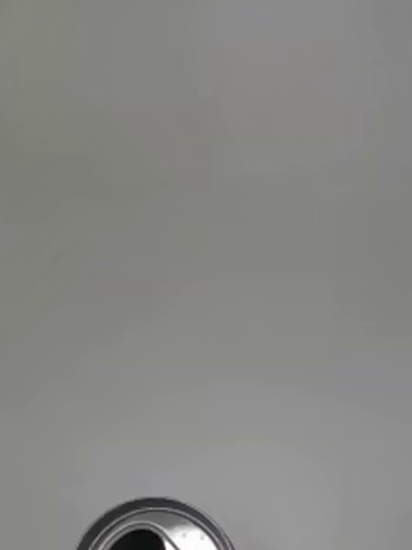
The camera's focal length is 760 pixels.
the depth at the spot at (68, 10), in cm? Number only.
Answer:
48.4
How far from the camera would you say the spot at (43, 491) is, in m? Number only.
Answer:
0.341
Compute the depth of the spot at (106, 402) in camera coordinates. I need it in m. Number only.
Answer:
0.359
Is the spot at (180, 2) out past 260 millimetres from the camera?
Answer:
yes
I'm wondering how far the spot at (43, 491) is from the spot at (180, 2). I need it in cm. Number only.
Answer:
30.2
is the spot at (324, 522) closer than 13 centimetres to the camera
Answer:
no
